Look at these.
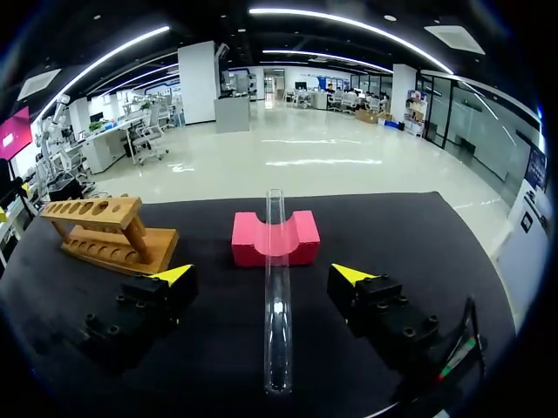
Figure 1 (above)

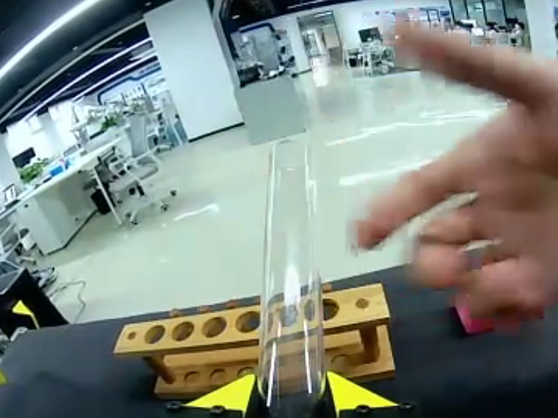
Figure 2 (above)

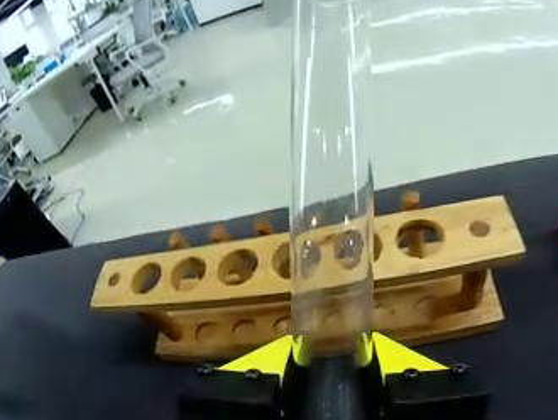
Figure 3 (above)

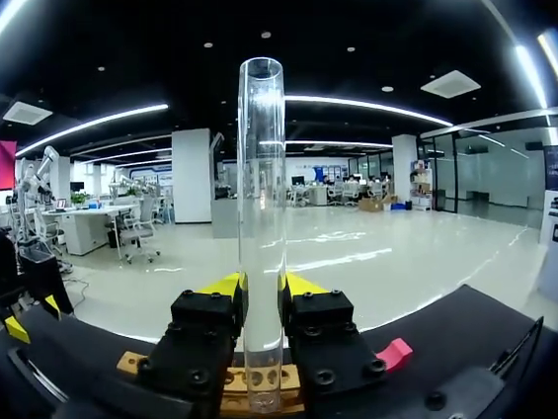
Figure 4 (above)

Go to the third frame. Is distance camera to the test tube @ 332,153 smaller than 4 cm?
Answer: nope
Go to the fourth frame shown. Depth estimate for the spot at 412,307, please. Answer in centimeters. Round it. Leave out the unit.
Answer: 151
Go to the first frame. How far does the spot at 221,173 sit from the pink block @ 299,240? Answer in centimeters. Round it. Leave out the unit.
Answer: 213
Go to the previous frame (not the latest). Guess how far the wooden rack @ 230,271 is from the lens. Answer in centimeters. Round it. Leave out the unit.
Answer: 18
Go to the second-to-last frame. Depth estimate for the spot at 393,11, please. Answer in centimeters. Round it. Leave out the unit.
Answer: 299
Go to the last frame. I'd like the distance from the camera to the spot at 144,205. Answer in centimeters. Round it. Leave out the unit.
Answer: 277
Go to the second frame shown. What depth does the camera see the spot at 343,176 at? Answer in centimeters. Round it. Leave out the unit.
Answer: 260
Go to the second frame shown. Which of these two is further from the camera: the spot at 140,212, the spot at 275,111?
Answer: spot at 275,111
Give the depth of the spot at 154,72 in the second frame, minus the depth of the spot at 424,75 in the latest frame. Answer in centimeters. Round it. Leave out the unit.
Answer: 308
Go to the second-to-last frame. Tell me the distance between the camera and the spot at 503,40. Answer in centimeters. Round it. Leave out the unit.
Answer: 213
